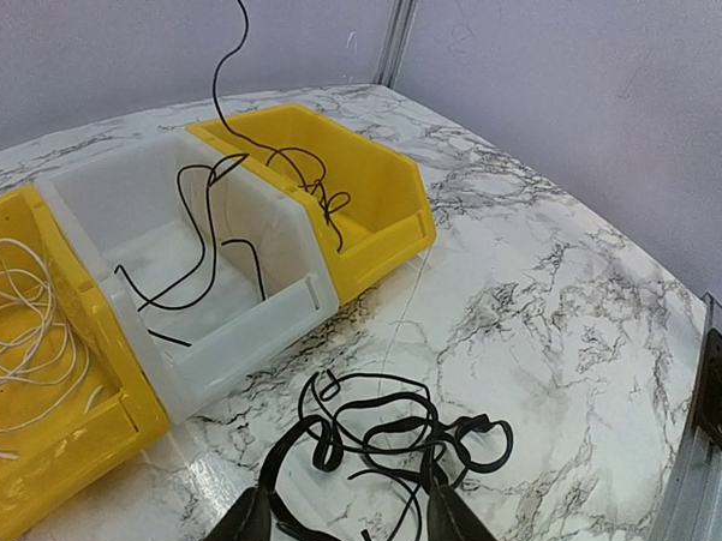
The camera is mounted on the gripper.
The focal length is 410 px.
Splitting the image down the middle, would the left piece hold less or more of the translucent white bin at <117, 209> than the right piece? More
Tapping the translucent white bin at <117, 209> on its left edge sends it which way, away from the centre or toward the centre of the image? Toward the centre
